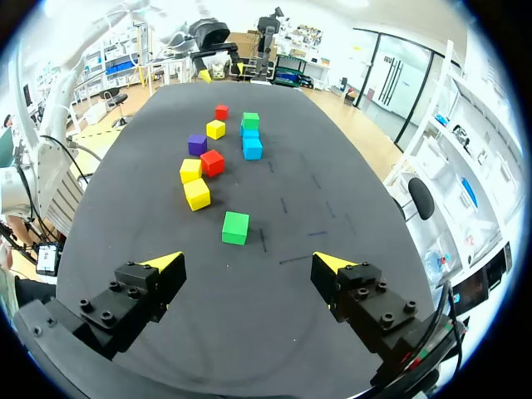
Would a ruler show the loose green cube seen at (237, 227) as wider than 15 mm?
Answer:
yes
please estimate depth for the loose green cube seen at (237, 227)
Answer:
Maybe 20.7 cm.
